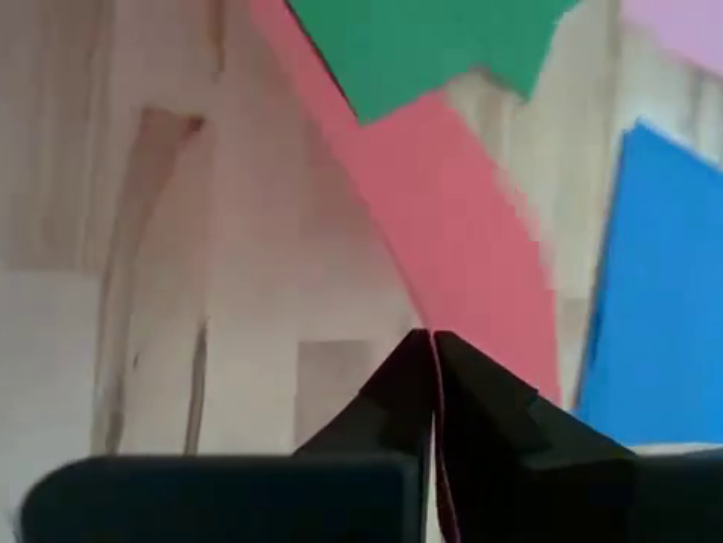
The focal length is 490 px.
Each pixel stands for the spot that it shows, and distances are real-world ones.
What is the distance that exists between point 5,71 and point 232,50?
0.288ft

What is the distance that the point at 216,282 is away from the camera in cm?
23.1

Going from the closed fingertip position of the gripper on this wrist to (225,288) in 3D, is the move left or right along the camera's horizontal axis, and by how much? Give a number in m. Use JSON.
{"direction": "left", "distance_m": 0.081}

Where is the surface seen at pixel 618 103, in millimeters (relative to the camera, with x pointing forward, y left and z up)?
(344, -189, 123)

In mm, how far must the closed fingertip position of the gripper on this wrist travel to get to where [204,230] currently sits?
154

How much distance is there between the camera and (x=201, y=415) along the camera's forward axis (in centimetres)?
23.1

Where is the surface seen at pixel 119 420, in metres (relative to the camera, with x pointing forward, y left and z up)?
(0.216, 0.104, -0.064)

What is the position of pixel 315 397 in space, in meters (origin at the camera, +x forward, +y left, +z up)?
(0.254, 0.023, -0.065)

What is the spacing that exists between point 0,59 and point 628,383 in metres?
0.416

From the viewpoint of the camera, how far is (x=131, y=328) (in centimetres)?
21.7

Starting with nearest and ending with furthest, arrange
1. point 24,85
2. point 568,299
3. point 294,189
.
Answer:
point 24,85 → point 294,189 → point 568,299

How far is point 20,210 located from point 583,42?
34.1 cm

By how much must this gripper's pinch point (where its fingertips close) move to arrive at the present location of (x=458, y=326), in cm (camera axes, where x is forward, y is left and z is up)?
(18.5, -4.1, -1.5)

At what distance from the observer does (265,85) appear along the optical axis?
9.30 inches

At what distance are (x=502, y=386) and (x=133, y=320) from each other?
18.6 cm

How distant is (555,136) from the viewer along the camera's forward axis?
319 mm

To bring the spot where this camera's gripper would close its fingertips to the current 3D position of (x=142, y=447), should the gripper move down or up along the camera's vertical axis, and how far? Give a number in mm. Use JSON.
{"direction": "down", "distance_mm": 59}

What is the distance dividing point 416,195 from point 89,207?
0.521ft

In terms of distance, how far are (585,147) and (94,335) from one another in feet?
1.038

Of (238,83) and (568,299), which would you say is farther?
(568,299)

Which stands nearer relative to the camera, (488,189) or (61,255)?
(61,255)

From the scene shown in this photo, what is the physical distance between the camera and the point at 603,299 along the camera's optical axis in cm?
34.6

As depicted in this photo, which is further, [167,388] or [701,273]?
[701,273]

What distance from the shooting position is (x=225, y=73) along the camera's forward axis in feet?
0.748

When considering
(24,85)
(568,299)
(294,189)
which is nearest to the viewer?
(24,85)

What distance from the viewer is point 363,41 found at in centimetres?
25.6

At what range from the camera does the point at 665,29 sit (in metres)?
0.362
